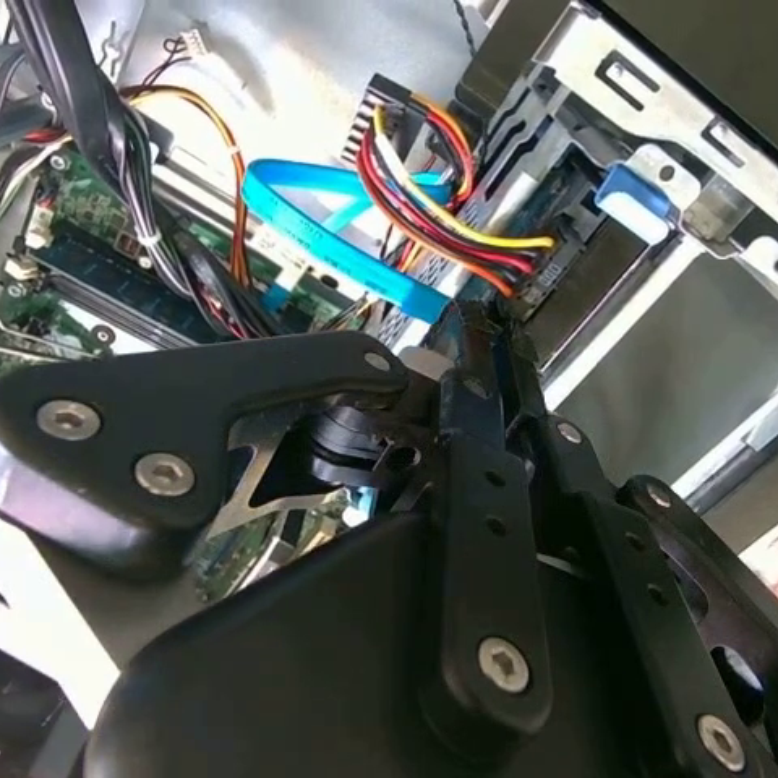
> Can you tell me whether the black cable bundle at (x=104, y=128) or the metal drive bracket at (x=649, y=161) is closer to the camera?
That would be the metal drive bracket.
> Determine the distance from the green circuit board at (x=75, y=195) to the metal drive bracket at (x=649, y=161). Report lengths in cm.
Best guess: 25.7 cm.
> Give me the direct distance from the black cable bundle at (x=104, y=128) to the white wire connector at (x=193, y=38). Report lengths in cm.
Around 9.9 cm.
